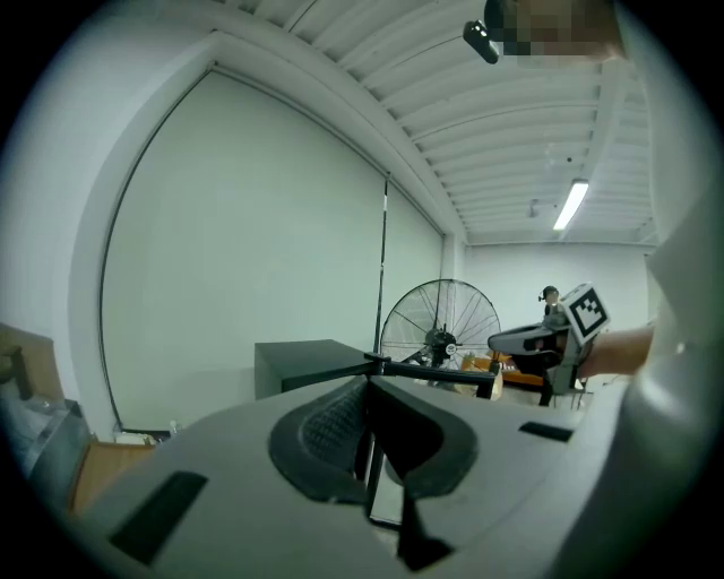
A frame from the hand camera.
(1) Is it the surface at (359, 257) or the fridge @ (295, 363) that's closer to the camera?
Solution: The fridge @ (295, 363) is closest.
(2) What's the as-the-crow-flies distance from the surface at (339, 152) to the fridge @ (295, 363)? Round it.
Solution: About 1.57 metres, straight-line.
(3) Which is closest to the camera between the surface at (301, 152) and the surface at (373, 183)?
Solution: That would be the surface at (301, 152).
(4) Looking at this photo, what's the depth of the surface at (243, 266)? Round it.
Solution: 0.77 metres.
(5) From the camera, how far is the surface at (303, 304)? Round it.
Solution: 1.03 metres or so.
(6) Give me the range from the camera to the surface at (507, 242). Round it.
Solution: About 3.12 metres.
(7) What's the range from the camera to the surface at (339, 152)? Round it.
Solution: Roughly 1.20 metres from the viewpoint.
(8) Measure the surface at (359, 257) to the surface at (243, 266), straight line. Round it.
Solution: 0.85 metres
